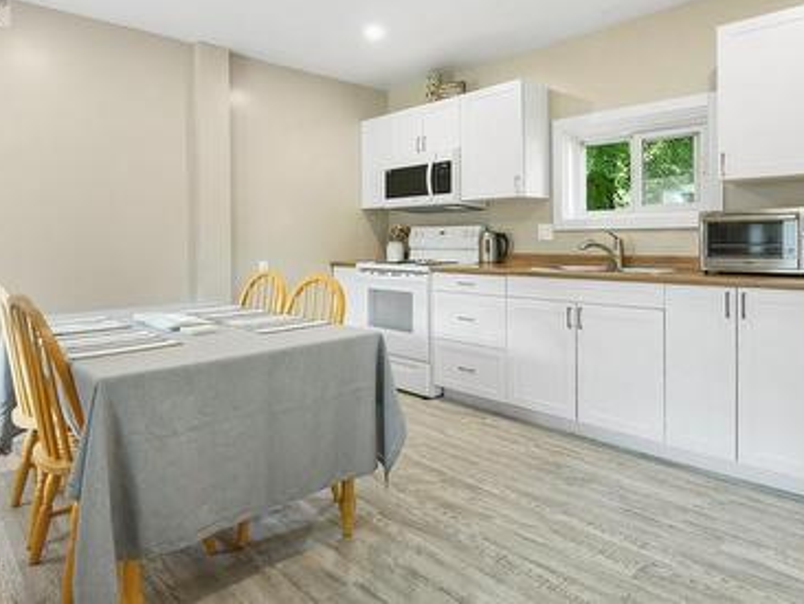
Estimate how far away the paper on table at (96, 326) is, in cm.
217.6
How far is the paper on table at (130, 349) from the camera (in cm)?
171.6
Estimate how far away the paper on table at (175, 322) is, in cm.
219.7
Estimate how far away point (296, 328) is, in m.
2.15
